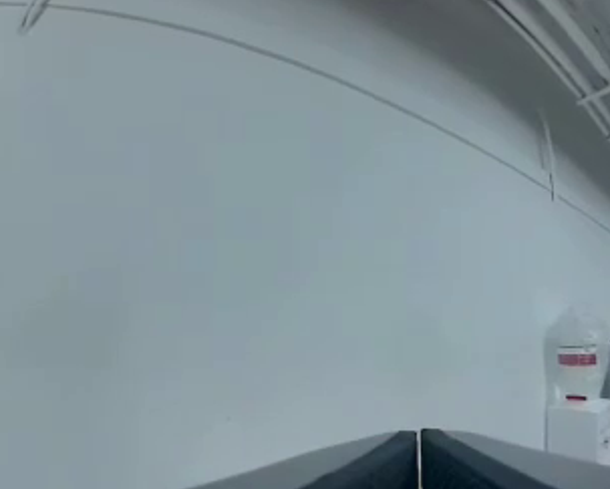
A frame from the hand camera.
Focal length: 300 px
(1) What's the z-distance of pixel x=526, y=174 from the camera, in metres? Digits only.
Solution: 1.45
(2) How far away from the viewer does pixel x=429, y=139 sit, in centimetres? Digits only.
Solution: 121
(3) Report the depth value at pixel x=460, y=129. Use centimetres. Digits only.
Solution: 131
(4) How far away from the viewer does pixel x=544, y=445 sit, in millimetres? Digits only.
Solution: 995
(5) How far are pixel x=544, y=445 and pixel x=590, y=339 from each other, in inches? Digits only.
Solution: 24
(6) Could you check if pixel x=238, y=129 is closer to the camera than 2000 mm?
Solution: Yes.
